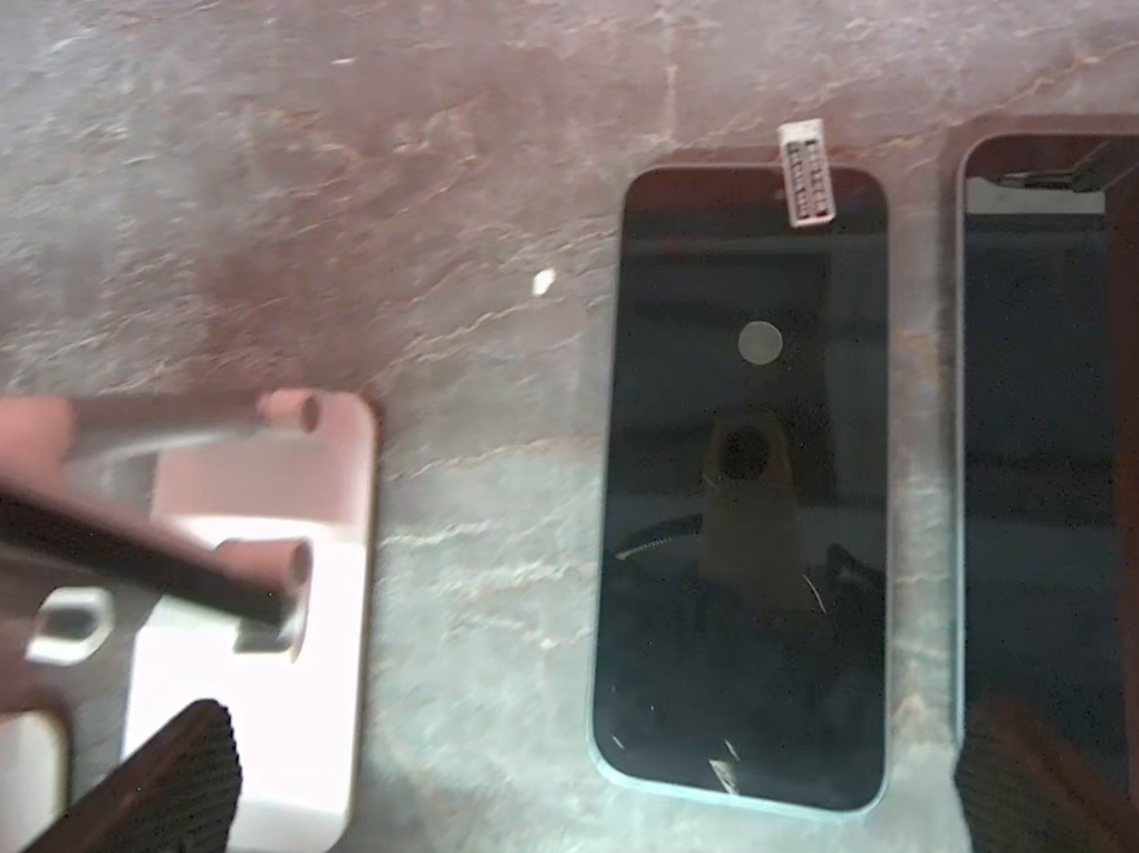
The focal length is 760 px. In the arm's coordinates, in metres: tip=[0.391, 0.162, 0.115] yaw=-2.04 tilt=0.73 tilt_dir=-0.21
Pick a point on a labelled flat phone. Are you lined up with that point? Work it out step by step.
Labelled flat phone: at (746, 480)
Going straight down, the gripper lands at: (666, 630)
Offset right in the image ≈ 0.021 m
Offset up in the image ≈ 0.034 m
Image right, in the arm's axes = (cos(yaw), sin(yaw)) = (cos(-2.04), sin(-2.04)) = (-0.452, -0.892)
Image up, in the arm's axes = (-sin(yaw), cos(yaw)) = (0.892, -0.452)
Move = offset right × image right + offset up × image up = 0.021 × (-0.452, -0.892) + 0.034 × (0.892, -0.452) = (0.021, -0.034) m
New position = tip + move = (0.391, 0.162) + (0.021, -0.034) = (0.412, 0.128) m
Distance to move = √(0.021² + (-0.034)²) = 0.040 m
Lined up (within 0.02 m)? 0.040 ≥ 0.02, so no
